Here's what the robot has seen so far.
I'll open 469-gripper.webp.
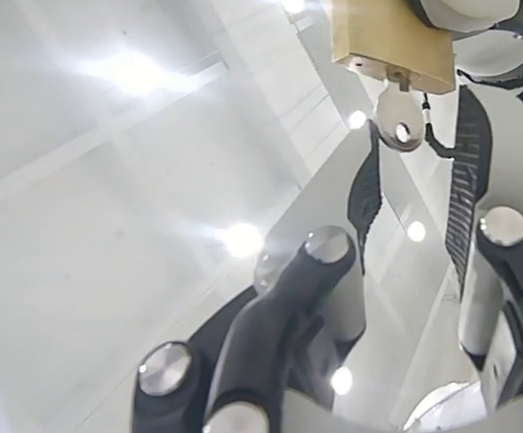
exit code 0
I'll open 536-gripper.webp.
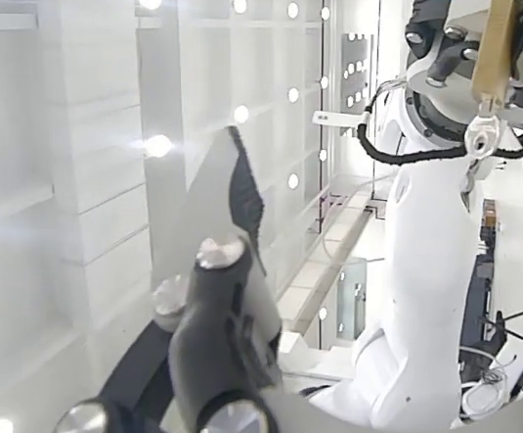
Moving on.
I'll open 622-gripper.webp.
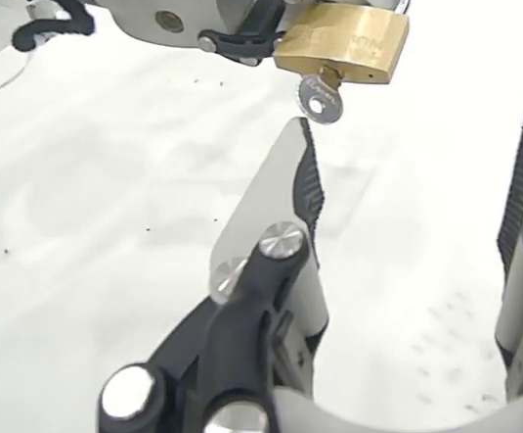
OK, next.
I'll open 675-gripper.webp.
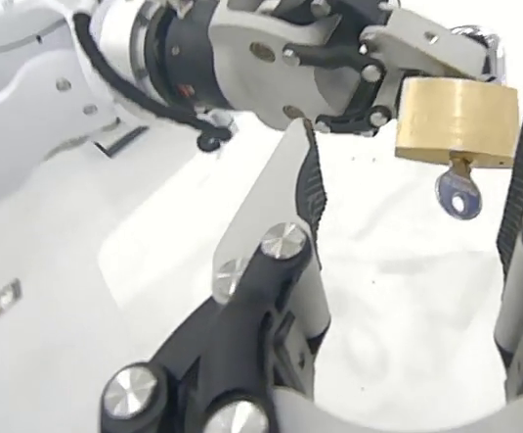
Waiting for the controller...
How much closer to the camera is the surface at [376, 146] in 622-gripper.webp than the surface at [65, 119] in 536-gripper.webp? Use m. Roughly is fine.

3.3

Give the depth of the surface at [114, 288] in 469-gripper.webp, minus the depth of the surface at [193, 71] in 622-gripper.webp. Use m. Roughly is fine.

3.0

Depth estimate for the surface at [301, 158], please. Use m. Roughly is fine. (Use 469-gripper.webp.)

4.1

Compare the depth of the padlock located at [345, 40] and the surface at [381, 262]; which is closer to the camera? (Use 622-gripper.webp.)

padlock located at [345, 40]

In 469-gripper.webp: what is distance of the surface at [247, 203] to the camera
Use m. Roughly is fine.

4.0

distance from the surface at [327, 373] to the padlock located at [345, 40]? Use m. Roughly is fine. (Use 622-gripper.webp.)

0.2

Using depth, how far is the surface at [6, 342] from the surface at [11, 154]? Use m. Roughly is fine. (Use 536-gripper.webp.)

1.3

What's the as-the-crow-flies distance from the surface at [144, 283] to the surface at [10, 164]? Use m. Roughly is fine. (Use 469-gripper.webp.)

1.1

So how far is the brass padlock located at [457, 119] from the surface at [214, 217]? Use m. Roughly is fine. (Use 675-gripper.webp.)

0.4

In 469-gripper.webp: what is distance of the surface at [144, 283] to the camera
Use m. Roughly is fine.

3.5

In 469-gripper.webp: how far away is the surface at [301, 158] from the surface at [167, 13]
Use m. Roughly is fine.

1.6

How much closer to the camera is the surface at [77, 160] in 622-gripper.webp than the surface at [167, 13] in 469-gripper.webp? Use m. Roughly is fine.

3.3

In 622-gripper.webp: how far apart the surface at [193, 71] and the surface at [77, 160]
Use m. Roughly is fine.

0.1

